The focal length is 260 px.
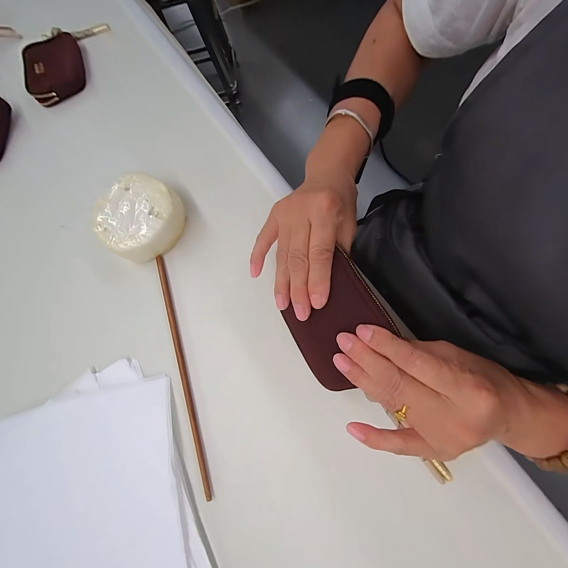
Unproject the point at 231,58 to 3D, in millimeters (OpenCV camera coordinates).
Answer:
(-282, -1227, 1397)

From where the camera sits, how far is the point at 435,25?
202mm

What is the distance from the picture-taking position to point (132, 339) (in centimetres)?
28.7

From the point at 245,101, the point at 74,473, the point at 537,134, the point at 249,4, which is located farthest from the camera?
the point at 249,4

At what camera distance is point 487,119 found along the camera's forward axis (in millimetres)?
154

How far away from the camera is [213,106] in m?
0.364

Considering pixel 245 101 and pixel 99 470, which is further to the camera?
pixel 245 101

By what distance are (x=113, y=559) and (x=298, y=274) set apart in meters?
0.647

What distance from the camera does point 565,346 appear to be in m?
0.158

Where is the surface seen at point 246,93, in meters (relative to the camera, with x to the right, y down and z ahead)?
(-0.195, -0.982, 1.326)

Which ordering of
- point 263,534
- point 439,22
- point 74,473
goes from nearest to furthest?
point 439,22 → point 263,534 → point 74,473

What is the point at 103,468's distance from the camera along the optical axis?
0.594 metres

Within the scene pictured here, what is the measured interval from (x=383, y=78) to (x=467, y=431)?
312 mm

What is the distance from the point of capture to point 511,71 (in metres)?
0.137

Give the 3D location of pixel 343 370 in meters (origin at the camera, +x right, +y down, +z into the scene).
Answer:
(0.045, 0.065, 0.194)

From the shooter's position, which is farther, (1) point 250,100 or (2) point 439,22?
(1) point 250,100

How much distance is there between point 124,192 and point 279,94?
138.3cm

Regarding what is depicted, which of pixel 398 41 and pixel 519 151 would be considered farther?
pixel 398 41

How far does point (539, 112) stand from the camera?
135 mm

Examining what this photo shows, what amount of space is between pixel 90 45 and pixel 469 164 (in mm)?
578

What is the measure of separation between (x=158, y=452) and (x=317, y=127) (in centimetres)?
155.5

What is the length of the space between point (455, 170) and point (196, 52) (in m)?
1.749

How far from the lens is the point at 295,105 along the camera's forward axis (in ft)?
4.363
